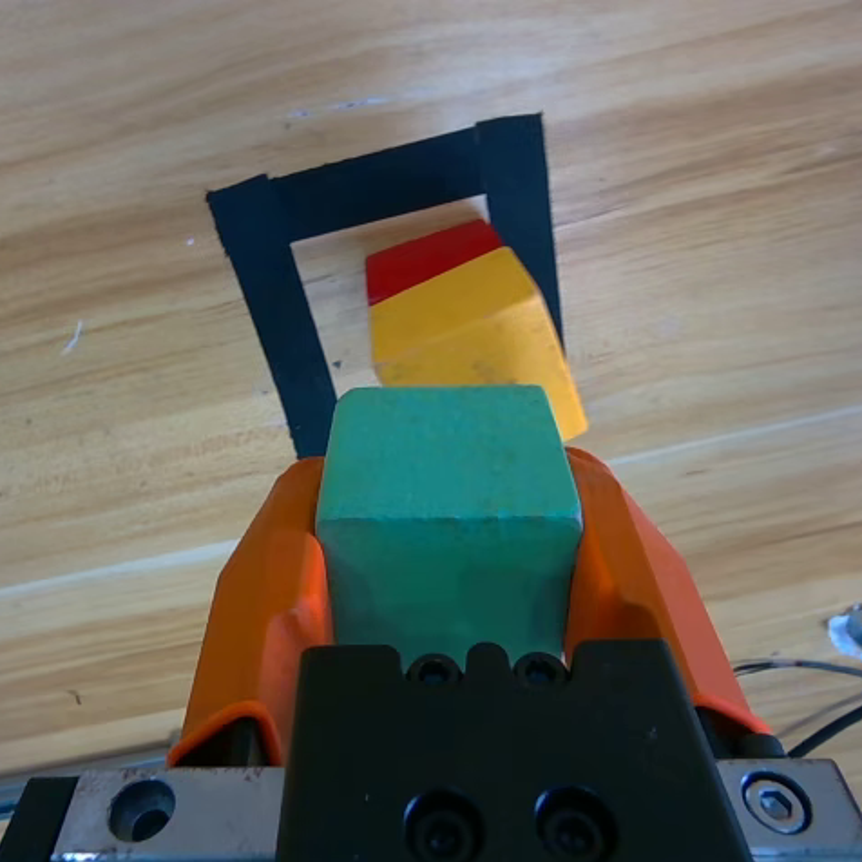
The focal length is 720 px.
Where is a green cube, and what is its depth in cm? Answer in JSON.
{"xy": [446, 513], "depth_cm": 11.2}
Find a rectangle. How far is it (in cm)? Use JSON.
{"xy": [265, 276], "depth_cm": 22.8}
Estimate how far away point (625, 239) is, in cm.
22.9
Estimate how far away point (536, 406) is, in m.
0.129
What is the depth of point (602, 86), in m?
0.204
